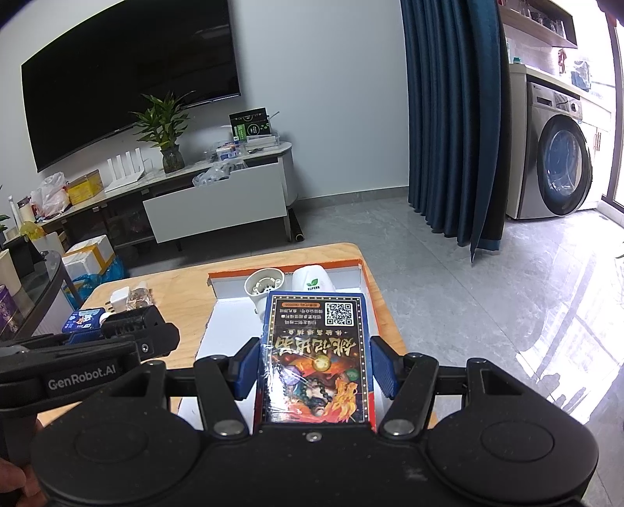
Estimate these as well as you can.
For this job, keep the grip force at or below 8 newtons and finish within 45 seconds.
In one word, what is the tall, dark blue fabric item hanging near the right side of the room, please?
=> Curtain
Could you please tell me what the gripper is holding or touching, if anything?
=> The gripper is holding a colorful, illustrated box with a QR code on its front between its jaws.
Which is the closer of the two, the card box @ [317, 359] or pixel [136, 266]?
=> The nearer one is the card box @ [317, 359].
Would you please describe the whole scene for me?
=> A black gripper is working above a light wooden table in a home with shiny grey floor tiles. Behind the table, a large television is mounted on the wall above a low cabinet holding a plant, a white router and assorted items. To the right, a front-loading washing machine stands in a bright area beyond a hanging piece of blue fabric.
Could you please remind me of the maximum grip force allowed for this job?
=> The maximum grip force allowed is 8 newtons.
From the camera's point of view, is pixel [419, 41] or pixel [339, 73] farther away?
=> It's pixel [339, 73].
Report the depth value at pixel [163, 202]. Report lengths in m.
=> 1.061 m.
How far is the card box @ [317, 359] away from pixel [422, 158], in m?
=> Looks like 1.456 m.
